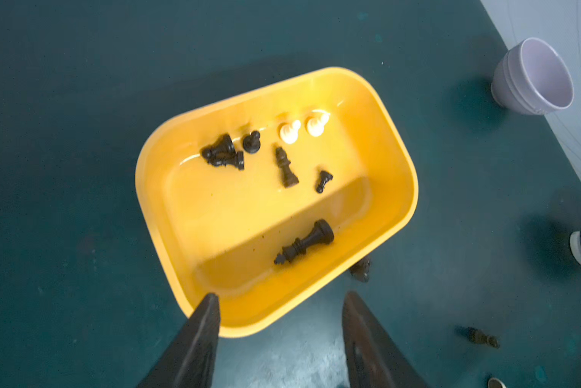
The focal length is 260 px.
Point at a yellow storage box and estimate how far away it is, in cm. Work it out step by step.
Location: (234, 213)
Opposite edges: (156, 250), (403, 144)
Span in the image = √((403 − 156)² + (250 − 144)²) = 269 px
Physical span ≈ 23.9 cm
Distance from the camera = focal length × physical span ÷ span in the image = 260 × 23.9 ÷ 269 = 23.1 cm
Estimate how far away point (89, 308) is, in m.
0.207
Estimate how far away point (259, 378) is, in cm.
23.1
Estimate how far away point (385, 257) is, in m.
0.299
